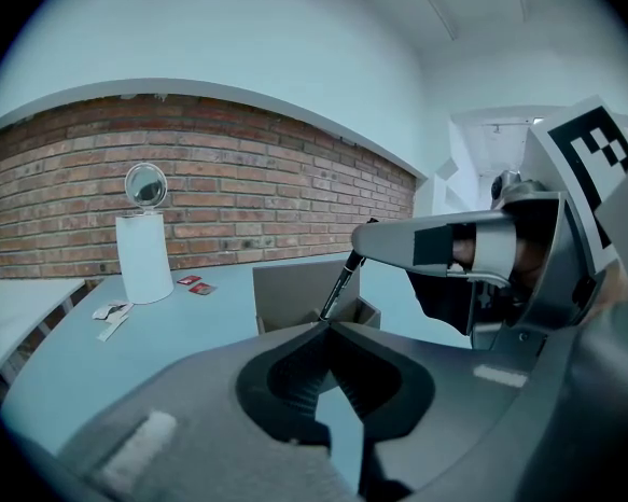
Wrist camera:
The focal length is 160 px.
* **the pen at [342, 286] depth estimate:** 5.6 inches.
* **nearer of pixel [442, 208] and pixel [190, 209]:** Pixel [190, 209].
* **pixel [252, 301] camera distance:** 15.1 inches.
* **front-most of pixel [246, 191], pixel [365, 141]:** Pixel [246, 191].
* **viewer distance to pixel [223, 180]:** 21.4 inches.
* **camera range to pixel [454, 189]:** 65.1 inches.
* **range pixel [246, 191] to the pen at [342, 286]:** 23.8 inches.
